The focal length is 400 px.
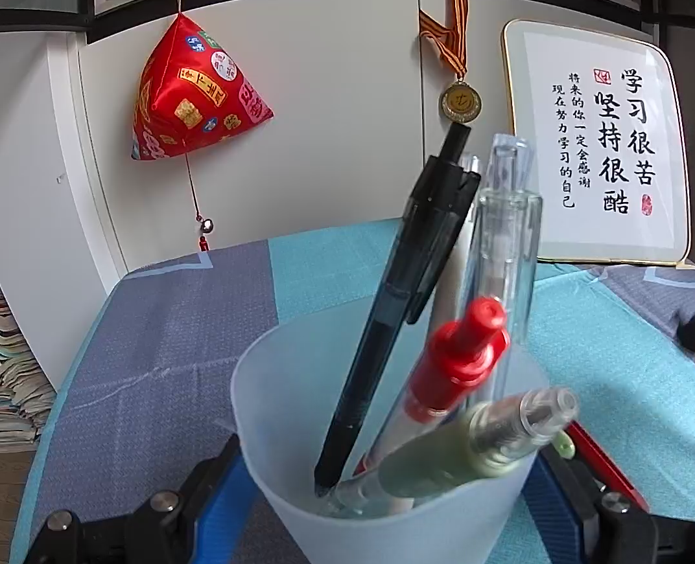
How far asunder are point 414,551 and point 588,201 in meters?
0.33

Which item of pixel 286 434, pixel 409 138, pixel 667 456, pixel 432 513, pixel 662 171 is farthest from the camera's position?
pixel 409 138

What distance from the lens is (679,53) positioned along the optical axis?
1.706 feet

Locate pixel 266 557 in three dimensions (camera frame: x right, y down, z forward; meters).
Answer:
(-0.037, 0.109, 0.130)

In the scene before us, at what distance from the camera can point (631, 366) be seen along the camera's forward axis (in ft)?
0.64

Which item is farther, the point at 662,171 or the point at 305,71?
the point at 305,71

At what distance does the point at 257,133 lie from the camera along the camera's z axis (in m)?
0.55

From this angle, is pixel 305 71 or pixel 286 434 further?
pixel 305 71

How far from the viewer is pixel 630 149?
11.34 inches

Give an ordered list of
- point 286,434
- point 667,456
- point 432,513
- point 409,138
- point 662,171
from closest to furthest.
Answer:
point 432,513
point 286,434
point 667,456
point 662,171
point 409,138

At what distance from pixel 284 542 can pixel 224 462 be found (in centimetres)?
7.6

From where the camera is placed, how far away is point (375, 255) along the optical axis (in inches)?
13.89

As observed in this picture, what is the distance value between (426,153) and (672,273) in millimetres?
415

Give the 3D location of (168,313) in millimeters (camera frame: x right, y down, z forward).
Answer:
(-149, 23, 304)

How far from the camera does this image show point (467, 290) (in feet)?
0.27

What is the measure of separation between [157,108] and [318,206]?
312mm

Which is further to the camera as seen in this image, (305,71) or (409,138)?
(409,138)

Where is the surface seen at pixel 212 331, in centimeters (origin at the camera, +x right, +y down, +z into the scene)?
(-9.8, 3.4, 27.4)

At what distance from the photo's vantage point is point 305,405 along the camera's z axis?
11.7cm

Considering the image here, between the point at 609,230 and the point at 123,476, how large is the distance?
40.6 centimetres

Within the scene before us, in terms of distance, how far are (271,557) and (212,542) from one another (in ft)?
0.27

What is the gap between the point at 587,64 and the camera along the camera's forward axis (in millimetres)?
287

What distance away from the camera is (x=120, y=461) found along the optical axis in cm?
17.5
